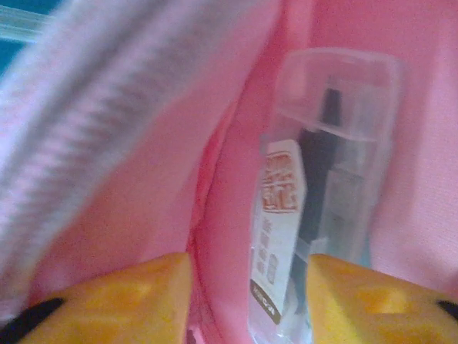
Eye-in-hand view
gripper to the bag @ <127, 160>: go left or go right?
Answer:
That's left.
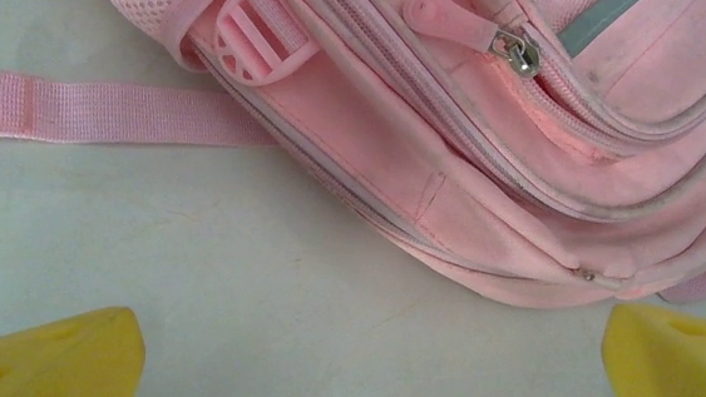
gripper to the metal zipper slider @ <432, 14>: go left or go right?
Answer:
That's right.
